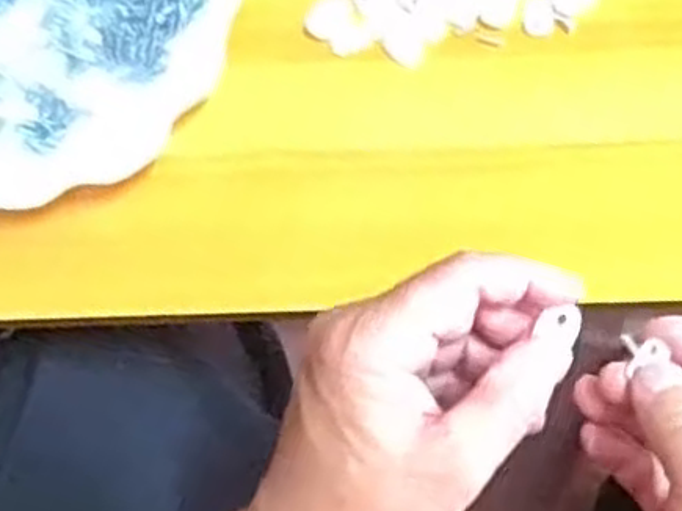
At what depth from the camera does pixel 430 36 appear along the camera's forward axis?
46.6 cm

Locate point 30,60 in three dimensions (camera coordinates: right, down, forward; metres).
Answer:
(-0.137, -0.092, 0.517)

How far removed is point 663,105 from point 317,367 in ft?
0.69

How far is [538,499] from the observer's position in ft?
2.49

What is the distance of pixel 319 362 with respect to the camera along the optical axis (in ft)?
1.07

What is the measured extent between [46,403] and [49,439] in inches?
0.70

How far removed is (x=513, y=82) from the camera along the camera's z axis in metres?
0.45

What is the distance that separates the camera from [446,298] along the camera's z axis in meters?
0.33

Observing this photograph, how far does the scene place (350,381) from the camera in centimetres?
32.2

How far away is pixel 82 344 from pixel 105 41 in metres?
0.14

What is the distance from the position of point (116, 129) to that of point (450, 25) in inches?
6.26

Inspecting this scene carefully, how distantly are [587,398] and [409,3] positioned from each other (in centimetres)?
21.3

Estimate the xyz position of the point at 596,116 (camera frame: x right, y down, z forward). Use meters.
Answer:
(0.116, -0.064, 0.438)

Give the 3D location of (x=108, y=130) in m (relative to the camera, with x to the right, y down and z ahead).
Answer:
(-0.100, -0.057, 0.495)

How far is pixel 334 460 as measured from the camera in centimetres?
32.2

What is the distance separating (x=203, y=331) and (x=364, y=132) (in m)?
0.14

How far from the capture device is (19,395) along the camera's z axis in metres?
0.52

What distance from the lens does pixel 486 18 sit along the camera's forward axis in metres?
0.46
